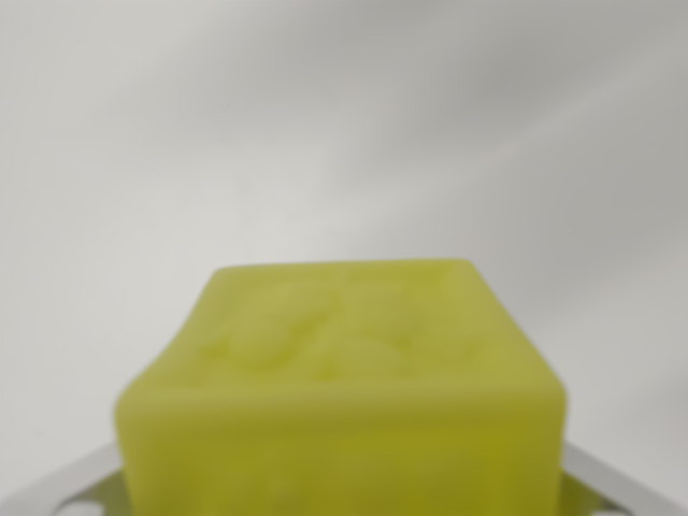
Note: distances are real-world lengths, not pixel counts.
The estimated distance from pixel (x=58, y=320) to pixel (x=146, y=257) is 7.0 centimeters.
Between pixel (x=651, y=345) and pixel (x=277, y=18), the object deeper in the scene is pixel (x=651, y=345).
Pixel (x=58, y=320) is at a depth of 33.1 centimeters.
